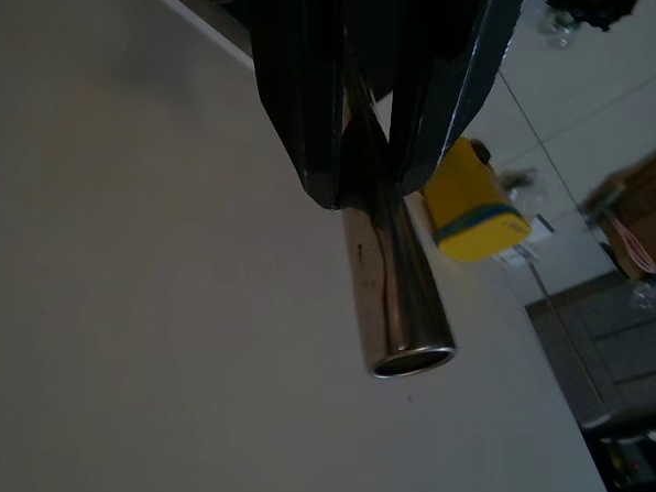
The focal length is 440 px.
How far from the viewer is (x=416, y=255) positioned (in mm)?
87

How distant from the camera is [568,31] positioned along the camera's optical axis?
870 millimetres

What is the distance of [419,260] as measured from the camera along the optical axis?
8.7cm

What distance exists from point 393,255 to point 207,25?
28.69 inches

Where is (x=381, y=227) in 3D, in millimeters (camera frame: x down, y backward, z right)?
(-4, -87, 11)

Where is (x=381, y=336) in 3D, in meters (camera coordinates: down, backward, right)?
(0.017, -0.081, 0.010)

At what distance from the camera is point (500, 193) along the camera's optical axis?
1.040 meters

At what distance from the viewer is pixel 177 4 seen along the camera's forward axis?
0.653 metres

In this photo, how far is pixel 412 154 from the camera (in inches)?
3.45

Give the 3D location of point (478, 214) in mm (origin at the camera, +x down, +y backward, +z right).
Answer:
(-75, -1018, 351)

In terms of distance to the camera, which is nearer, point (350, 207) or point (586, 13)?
point (350, 207)

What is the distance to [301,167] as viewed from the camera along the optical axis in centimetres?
8.8

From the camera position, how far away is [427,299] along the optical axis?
0.084 metres

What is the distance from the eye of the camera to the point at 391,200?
3.50 inches

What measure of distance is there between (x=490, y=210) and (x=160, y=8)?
76.8cm

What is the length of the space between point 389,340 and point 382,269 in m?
0.014

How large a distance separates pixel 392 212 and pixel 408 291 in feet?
0.052

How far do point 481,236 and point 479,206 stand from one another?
0.246 feet
